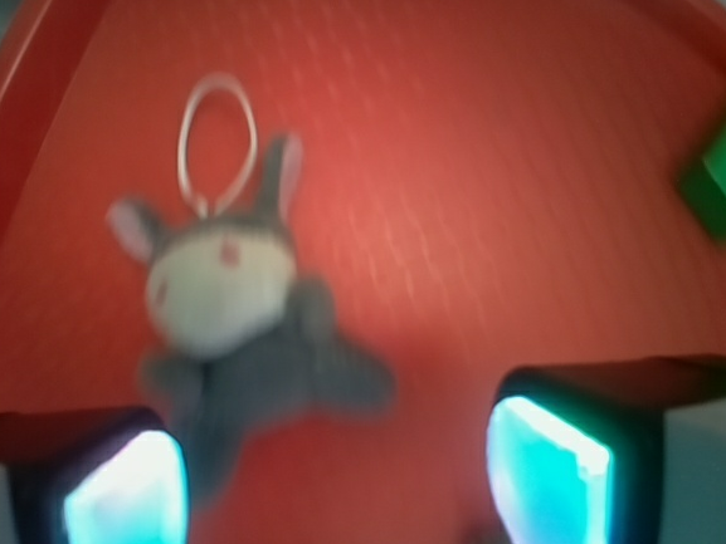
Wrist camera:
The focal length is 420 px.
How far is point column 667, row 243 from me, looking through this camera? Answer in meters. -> around 0.143 metres
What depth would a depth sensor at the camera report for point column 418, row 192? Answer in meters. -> around 0.138 metres
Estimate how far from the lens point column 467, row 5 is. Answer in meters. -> around 0.143 metres
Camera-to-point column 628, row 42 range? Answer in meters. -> around 0.146 metres
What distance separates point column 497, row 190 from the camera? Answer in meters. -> around 0.140 metres
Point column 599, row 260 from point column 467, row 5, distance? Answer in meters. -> around 0.098 metres
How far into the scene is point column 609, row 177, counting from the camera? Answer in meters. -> around 0.143 metres
